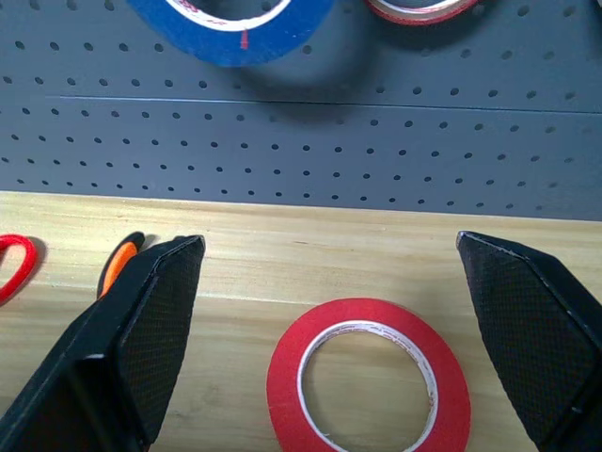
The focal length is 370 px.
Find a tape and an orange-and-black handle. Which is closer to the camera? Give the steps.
Tape: pixel (337, 317), depth ~ 23.9 cm
Orange-and-black handle: pixel (130, 245), depth ~ 28.1 cm
Comparison: 23.9 < 28.1
Closer: tape
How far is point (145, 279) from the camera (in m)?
0.071
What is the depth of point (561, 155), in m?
0.278
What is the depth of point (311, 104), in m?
0.263
